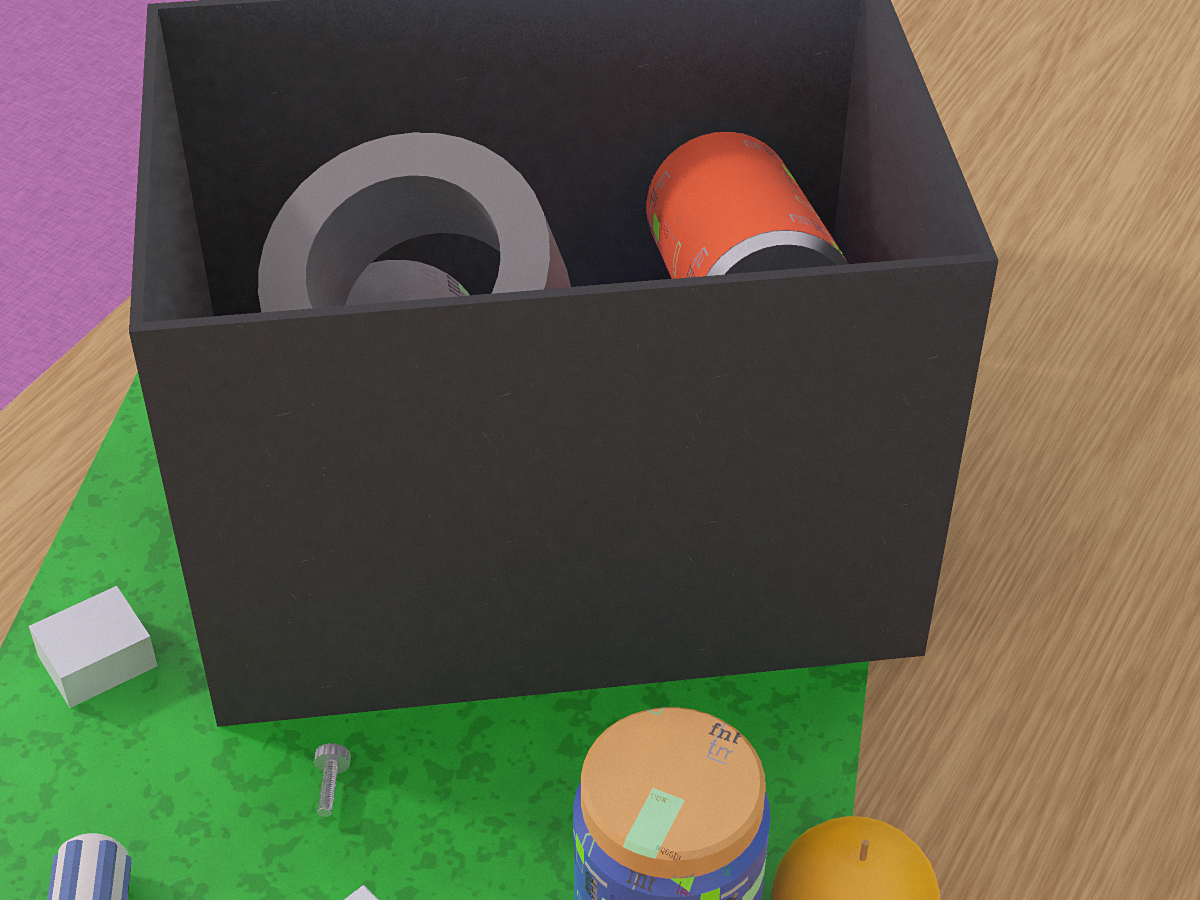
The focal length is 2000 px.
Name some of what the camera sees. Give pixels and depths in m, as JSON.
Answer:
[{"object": "bolt", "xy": [330, 767], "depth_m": 0.802}, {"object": "block", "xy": [93, 646], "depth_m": 0.832}]

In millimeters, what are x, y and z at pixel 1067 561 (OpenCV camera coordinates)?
(209, 50, 893)

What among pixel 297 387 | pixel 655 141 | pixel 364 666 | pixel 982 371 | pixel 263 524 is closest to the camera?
pixel 297 387

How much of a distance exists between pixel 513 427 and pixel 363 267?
12.5 cm

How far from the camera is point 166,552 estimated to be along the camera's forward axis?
0.895 m

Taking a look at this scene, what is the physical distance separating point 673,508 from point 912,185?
0.524 ft

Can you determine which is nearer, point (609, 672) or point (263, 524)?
point (263, 524)

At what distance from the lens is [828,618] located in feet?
2.717

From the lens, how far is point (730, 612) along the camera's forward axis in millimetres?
817

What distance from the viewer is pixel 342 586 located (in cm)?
77.6

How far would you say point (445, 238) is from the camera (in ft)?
2.987

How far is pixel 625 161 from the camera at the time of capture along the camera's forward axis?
892mm

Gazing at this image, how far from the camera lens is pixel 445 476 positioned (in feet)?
2.426

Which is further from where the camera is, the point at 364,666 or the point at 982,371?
the point at 982,371

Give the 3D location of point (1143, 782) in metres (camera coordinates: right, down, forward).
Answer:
(0.220, 0.135, 0.810)

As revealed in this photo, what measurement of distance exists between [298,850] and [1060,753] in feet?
1.021

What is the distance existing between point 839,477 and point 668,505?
6.7 cm

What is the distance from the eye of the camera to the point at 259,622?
78.5cm
